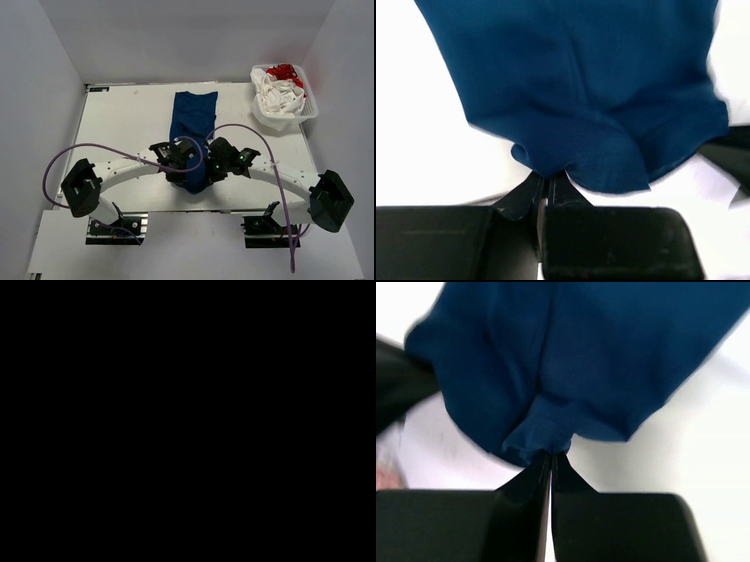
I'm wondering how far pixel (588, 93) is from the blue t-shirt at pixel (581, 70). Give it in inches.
0.8 inches.
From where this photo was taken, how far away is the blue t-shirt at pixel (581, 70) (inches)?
7.0 inches.
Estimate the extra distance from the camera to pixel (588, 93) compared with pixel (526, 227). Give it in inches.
5.2 inches.
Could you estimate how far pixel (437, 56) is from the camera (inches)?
6.4 inches.
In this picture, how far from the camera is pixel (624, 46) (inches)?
6.9 inches.
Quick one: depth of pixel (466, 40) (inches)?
6.1 inches.
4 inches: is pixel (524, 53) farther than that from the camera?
Yes.
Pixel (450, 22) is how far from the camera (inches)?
5.8 inches.
